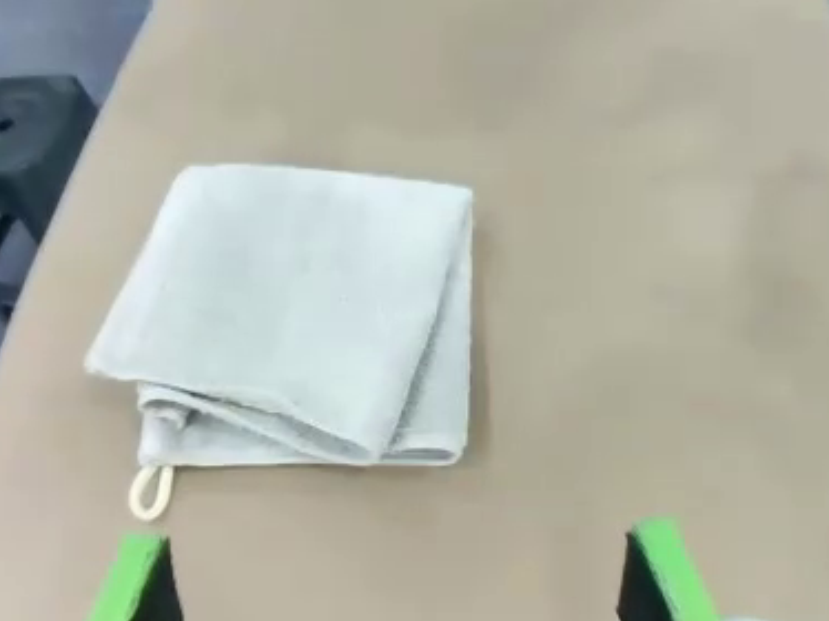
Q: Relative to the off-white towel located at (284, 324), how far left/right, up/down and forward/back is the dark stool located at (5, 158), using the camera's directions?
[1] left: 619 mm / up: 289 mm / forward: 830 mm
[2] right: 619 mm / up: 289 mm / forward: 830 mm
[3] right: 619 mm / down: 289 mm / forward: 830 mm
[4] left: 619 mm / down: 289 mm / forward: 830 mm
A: [1] left: 619 mm / up: 289 mm / forward: 830 mm
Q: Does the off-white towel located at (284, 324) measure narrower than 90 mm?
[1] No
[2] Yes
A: [1] No
